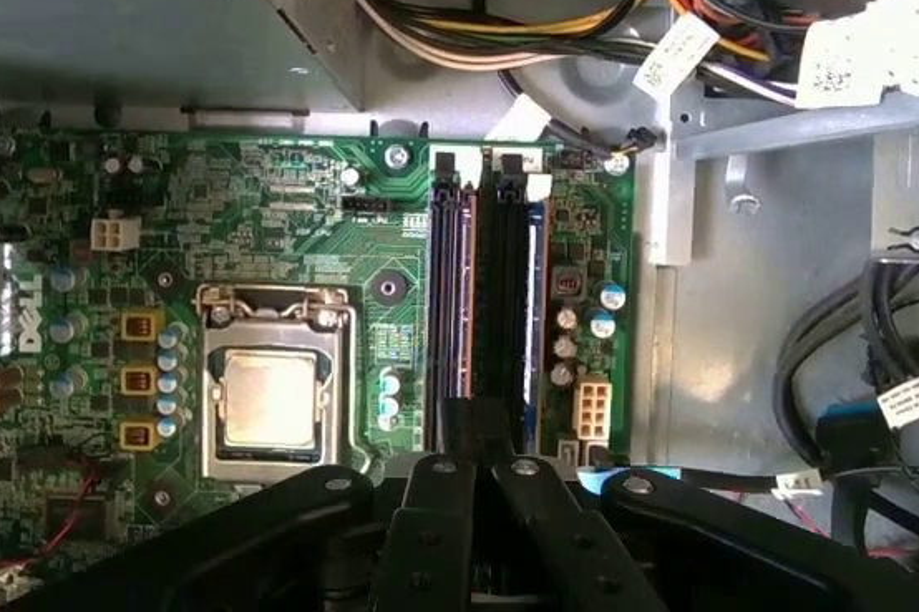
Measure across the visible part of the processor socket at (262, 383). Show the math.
Actual size ≈ 4.6 cm
Edge pixels: (203, 383), (342, 383)
Size in the image = 342 - 203 = 139 px
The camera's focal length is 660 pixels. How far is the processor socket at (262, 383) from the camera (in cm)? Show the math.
Depth = focal length * actual size / size in the image = 660 * 4.6 / 139 = 21.8 cm
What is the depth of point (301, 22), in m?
0.118
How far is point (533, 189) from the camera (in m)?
0.197
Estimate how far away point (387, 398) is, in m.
0.213
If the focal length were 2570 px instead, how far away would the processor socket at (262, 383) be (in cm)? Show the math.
Depth = focal length * actual size / size in the image = 2570 * 4.6 / 139 = 85.1 cm
